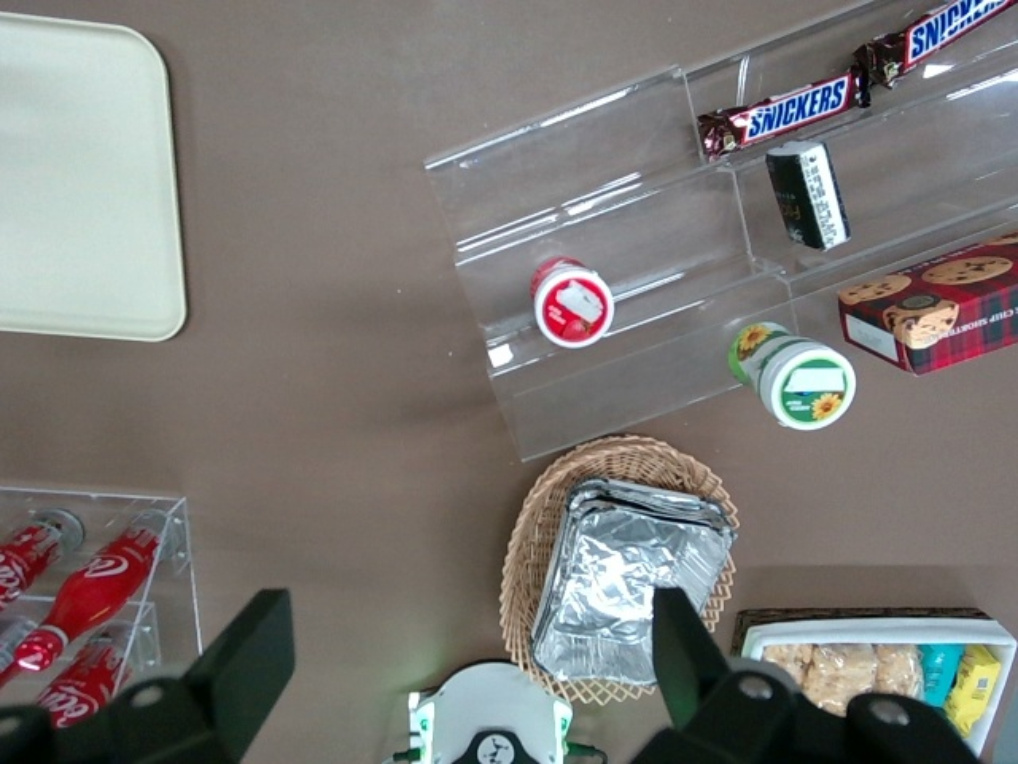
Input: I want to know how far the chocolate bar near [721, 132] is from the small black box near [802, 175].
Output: It's about 8.4 cm.
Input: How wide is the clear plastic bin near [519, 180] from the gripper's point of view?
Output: It measures about 7.4 cm.
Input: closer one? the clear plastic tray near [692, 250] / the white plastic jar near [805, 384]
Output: The white plastic jar is nearer the lens.
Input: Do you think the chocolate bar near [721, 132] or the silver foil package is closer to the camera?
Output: The chocolate bar is the nearer one.
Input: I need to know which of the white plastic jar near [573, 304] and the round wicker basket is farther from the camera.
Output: My answer is the round wicker basket.
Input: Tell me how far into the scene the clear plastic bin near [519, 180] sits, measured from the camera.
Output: About 54.1 cm.
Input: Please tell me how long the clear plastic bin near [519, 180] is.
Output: 22.3 cm or so.
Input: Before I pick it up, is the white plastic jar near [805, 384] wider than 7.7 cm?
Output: nope
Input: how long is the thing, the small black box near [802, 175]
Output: I'd guess 7.6 cm.
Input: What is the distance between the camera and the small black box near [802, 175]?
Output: I'd say 42.2 cm.
